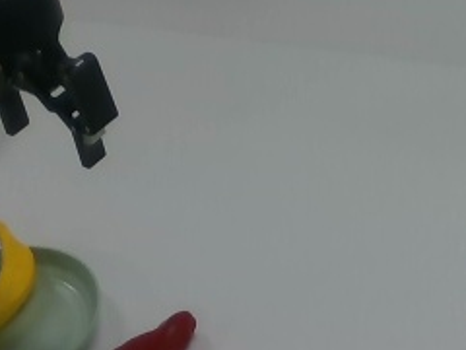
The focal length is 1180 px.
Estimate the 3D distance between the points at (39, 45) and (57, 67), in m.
0.022
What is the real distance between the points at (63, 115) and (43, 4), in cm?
9.1
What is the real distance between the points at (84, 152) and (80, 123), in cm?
3.1
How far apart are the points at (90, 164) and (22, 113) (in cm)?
9.4
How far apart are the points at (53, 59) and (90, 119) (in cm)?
5.3
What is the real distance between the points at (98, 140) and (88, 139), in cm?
1.2
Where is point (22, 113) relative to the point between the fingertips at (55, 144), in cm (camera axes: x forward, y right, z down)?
2.1, -3.2, -2.5
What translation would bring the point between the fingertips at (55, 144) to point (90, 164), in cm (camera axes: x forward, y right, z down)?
-3.3, 3.4, 1.4
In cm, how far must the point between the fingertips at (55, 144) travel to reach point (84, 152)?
5.3
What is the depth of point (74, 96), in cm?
87.9
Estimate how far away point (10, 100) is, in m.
0.976
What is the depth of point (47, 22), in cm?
87.6
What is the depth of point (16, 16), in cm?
85.5
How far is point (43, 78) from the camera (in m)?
0.896
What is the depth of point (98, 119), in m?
0.897
